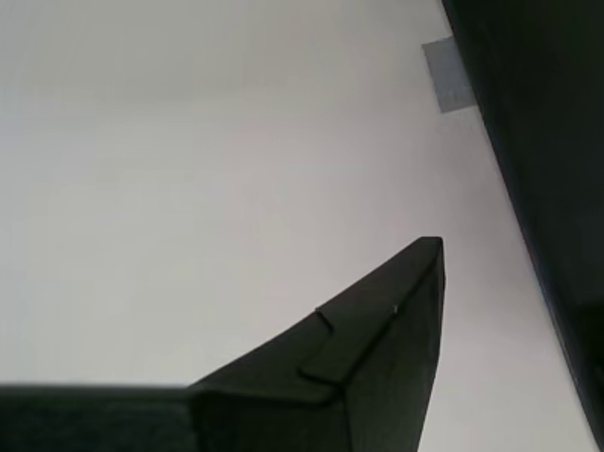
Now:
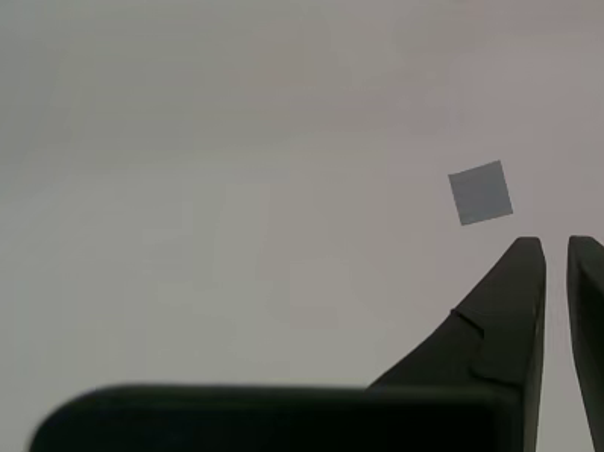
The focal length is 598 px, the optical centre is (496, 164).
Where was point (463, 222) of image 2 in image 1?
[441, 108]
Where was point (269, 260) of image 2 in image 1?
[188, 159]
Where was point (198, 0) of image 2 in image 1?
out of view
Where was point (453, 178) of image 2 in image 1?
[426, 49]
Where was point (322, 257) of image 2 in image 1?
[257, 155]
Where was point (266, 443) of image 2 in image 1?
on the gripper
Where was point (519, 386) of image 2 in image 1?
on the gripper
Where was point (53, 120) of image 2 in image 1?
out of view
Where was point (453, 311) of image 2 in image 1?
on the gripper
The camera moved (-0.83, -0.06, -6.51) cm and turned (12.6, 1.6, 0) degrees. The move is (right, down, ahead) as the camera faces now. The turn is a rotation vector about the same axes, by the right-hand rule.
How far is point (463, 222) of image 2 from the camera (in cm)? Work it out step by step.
Same point in image 1: (441, 108)
Lens distortion: small
Corrected for the turn = (441, 108) rotated by (-12.6, -1.6, 0) degrees = (424, 240)
Shift in x = 424 − 463 = -39 px
Pixels from centre = 424 − 496 = -72 px
Depth = (focal length × move right − pixels from centre × move ahead) / shift = (598 × (-0.83) − (-72) × (-6.51)) / (-39) = (-496.34 − 468.72) / (-39) = -965.06 / (-39) = 24.7 cm
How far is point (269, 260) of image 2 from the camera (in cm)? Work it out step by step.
Same point in image 1: (188, 159)
Lens distortion: small
Corrected for the turn = (188, 159) rotated by (-12.6, -1.6, 0) degrees = (159, 293)
Shift in x = 159 − 269 = -110 px
Pixels from centre = 159 − 496 = -337 px
Depth = (focal length × move right − pixels from centre × move ahead) / shift = (598 × (-0.83) − (-337) × (-6.51)) / (-110) = (-496.34 − 2193.87) / (-110) = -2690.21 / (-110) = 24.5 cm
